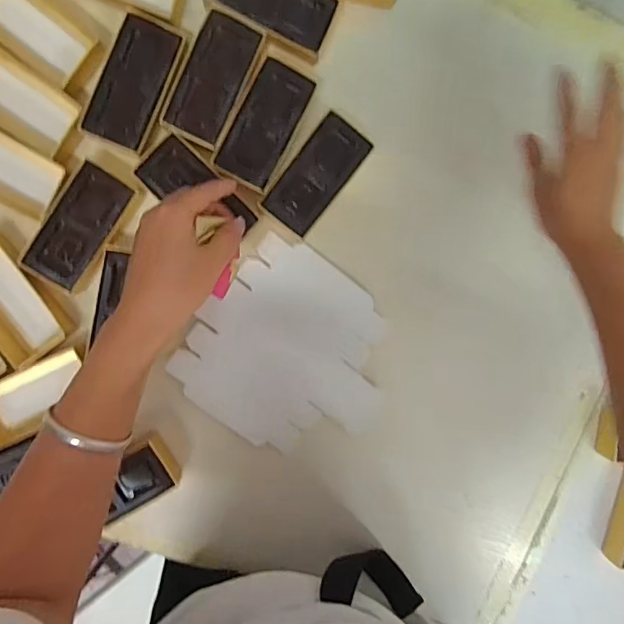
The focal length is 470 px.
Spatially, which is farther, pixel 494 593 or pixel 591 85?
pixel 494 593

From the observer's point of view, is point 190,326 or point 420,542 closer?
point 190,326

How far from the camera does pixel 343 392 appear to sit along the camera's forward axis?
1.603ft

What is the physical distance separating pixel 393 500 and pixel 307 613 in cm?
17.0

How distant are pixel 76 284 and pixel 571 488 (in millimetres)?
571

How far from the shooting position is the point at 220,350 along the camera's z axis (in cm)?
47.7

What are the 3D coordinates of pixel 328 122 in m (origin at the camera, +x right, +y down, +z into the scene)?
(0.015, -0.176, 0.436)

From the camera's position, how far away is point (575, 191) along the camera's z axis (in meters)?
0.37

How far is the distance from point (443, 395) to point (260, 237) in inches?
10.44

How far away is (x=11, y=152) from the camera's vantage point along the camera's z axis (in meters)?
0.45

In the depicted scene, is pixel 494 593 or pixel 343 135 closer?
pixel 343 135

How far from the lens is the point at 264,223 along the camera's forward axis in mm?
463

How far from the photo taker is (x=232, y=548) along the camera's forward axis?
509 mm

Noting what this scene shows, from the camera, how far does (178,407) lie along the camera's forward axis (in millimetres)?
481

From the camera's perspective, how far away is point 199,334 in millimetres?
470

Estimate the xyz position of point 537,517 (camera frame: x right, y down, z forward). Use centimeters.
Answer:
(25.4, 23.2, 53.8)

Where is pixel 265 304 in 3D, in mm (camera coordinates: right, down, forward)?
(-47, -7, 477)

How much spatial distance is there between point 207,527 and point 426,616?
26.6cm

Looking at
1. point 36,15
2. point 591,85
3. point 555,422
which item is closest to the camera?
point 591,85

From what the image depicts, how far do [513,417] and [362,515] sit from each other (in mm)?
196

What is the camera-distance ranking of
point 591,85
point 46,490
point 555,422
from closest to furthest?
point 46,490 → point 591,85 → point 555,422

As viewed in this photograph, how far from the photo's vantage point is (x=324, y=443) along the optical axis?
0.50 metres

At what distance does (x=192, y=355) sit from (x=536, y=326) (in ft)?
1.18
